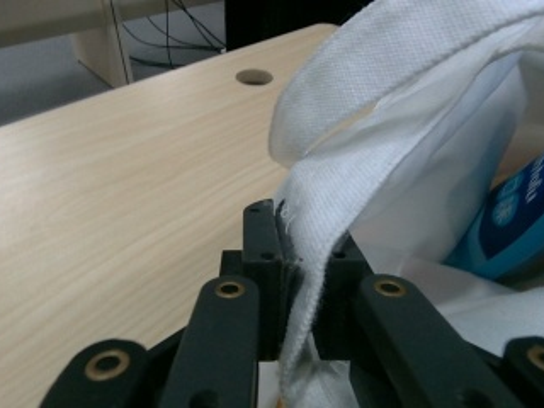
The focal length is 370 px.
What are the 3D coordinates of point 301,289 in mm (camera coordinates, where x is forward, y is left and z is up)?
(85, -7, -20)

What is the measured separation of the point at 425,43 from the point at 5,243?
0.290 m

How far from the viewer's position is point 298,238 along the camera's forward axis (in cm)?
9.1

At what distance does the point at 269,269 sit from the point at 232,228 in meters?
0.208

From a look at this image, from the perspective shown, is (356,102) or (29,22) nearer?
(356,102)

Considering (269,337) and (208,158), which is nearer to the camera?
(269,337)

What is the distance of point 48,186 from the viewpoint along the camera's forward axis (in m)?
0.302

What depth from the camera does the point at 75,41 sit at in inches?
76.83

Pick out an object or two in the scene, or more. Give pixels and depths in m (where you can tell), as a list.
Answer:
- blue package (543, 199)
- white hem (305, 281): 0.084 m

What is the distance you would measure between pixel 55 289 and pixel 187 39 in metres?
2.297

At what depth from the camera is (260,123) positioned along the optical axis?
1.318ft

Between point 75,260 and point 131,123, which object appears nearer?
point 75,260

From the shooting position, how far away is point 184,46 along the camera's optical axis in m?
2.190

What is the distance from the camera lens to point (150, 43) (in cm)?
217.7

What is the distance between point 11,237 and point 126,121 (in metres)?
0.172

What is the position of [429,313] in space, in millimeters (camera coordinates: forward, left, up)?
(65, -27, -19)

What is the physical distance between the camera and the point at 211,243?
0.894ft

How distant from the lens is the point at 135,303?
0.760 ft
